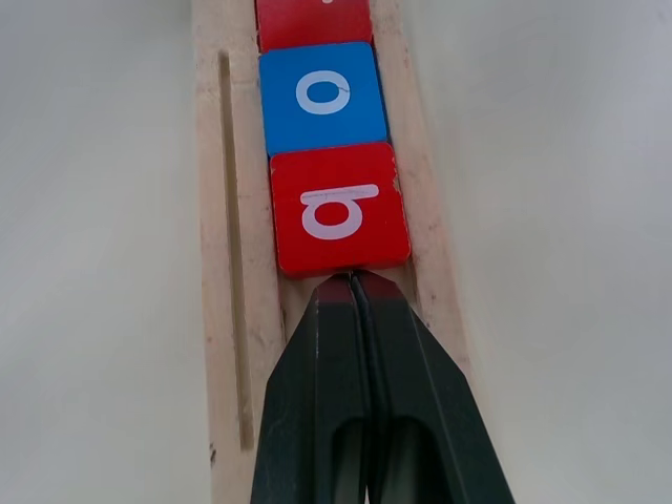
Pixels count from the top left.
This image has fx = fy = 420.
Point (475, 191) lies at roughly 12 cm from the camera.
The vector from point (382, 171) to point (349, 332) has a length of 5 cm.
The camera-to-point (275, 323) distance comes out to 10 cm.
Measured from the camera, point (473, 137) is 12 cm away.
